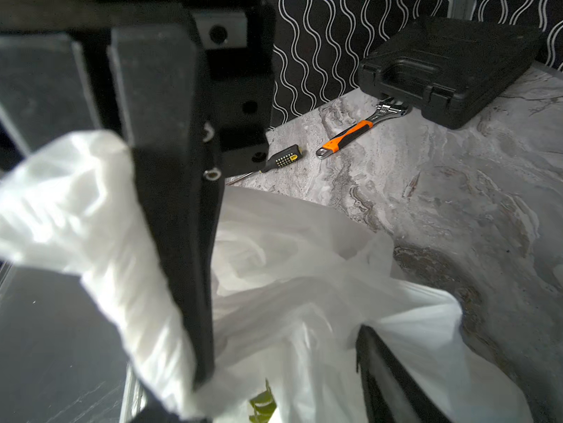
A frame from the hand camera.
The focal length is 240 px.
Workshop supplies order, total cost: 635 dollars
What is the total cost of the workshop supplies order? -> The total cost is 635 dollars.
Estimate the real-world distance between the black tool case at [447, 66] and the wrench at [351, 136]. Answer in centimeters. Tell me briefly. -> ~18.2 cm
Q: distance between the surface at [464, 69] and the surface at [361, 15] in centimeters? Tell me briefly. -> Around 25.4 cm, point to point.
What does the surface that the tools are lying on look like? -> It is a grey, marble-patterned surface.
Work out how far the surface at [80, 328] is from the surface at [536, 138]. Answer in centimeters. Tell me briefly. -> Roughly 80.2 cm in a straight line.
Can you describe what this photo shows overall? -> A dark gripper is in the foreground with a white plastic bag, part of which is twisted like a handle. Behind it are an adjustable wrench with an orange and black handle, another tool with a black and yellow handle, and a black case. A dark wall with wavy white lines is in the background.
